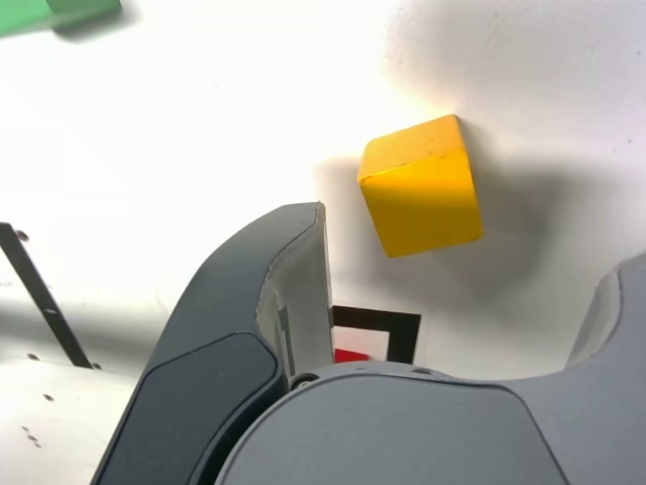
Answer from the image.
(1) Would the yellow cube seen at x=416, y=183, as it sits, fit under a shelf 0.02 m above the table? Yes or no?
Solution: no
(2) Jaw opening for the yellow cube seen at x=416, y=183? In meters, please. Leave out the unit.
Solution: 0.04
